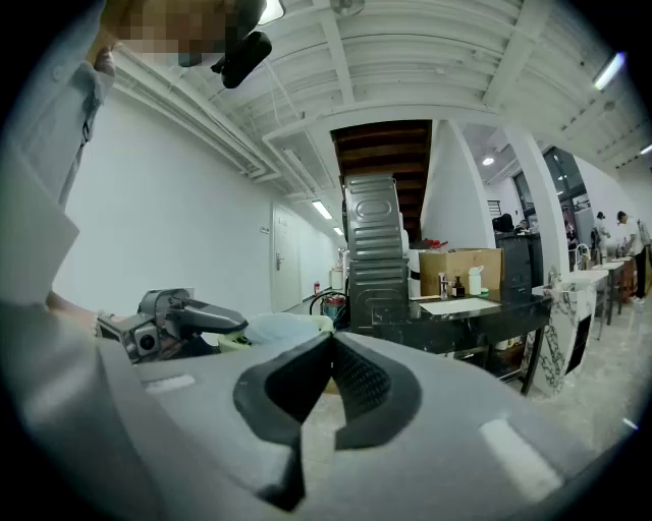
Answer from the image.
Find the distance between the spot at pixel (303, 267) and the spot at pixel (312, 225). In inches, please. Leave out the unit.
54.4

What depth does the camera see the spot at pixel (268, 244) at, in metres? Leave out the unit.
2.598

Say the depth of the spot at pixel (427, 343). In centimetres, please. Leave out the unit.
52.7

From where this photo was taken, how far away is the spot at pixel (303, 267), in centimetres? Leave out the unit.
381.7

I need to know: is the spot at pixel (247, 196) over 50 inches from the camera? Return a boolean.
True

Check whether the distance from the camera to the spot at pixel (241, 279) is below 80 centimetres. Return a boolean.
False

